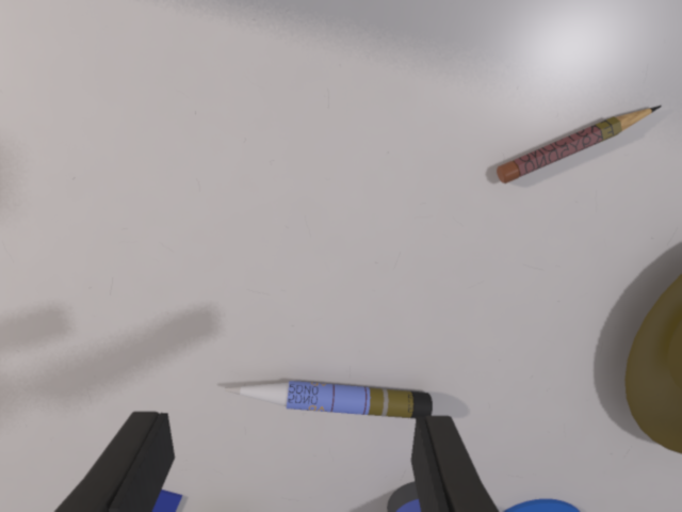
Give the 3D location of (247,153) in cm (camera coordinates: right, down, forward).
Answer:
(-5.0, -5.5, 22.6)

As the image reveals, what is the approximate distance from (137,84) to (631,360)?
0.326m

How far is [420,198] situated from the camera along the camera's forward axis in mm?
239

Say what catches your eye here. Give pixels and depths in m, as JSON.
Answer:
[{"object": "pencil", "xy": [569, 145], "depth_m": 0.224}, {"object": "marker", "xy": [341, 399], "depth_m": 0.265}]

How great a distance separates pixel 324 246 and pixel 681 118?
0.688 feet

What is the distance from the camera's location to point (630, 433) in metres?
0.308

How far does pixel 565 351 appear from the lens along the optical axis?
0.920 ft

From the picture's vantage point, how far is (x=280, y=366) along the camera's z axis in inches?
10.71

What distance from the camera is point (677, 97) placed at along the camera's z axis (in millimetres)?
228

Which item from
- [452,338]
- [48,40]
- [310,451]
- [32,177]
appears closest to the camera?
[48,40]

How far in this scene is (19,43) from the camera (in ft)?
0.664

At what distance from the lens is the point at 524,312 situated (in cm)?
26.8

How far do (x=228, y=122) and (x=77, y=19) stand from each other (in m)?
0.081

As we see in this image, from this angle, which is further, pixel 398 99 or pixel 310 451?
pixel 310 451

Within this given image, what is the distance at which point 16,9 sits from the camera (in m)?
0.198

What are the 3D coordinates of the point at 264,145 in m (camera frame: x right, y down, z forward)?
(-0.041, -0.059, 0.225)

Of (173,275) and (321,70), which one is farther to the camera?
(173,275)

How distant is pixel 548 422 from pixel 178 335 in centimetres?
26.1
